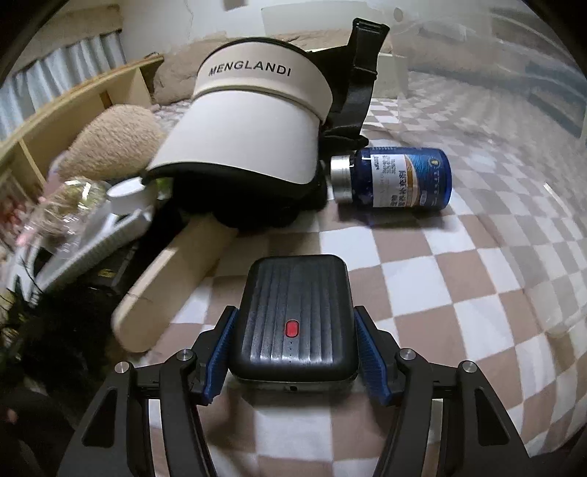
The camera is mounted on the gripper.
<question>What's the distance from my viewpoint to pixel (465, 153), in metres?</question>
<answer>0.221 meters</answer>
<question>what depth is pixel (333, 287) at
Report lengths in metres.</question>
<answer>0.114 meters</answer>
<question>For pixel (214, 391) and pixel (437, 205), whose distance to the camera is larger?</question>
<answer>Pixel (437, 205)</answer>
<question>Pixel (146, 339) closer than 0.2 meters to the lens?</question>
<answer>Yes</answer>
